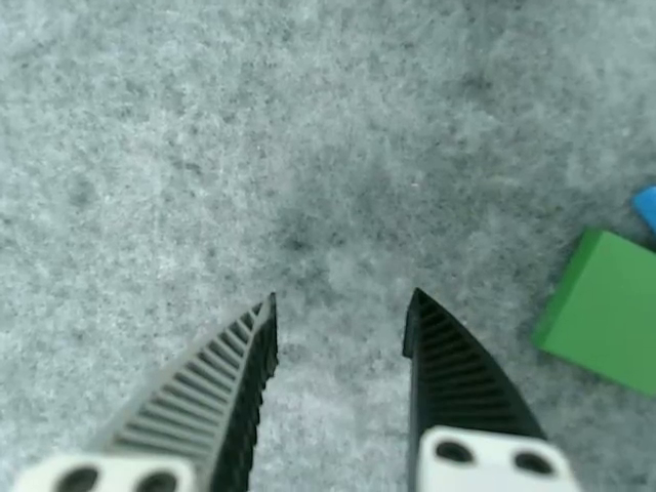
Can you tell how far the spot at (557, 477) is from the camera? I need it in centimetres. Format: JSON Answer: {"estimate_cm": 6.5}
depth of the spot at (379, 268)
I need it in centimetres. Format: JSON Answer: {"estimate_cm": 12.6}
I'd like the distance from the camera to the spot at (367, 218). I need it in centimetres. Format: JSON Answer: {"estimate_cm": 12.3}
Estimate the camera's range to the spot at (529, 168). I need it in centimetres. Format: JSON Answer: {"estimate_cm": 12.0}
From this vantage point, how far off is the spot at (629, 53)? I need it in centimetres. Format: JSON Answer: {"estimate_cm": 11.5}
